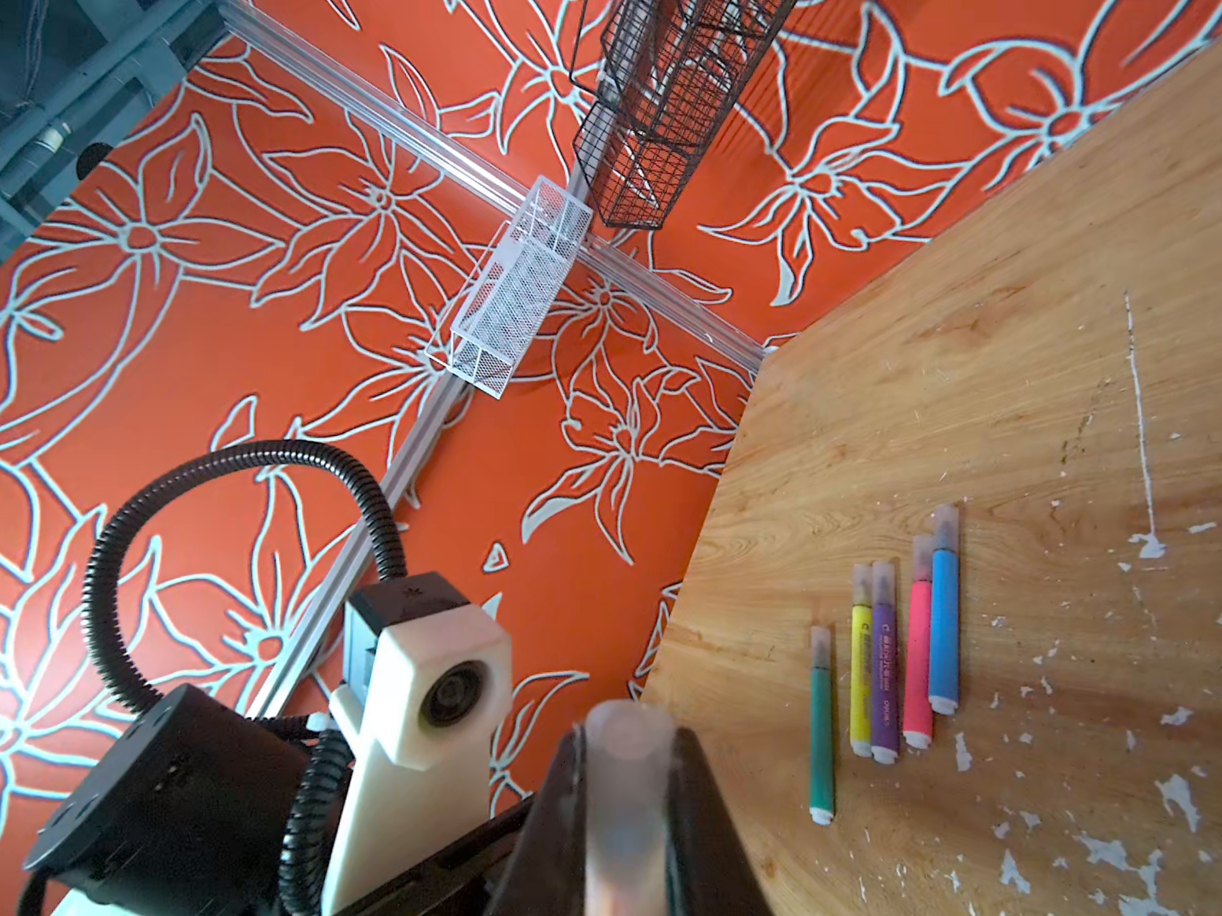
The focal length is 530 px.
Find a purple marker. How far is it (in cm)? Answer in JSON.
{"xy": [884, 573], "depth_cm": 41.0}
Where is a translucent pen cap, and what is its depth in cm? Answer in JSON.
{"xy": [947, 514], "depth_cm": 38.1}
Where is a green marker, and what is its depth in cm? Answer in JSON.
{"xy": [821, 714], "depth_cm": 40.1}
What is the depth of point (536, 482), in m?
0.789
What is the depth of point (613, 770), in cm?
8.2
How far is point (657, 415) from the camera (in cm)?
87.5
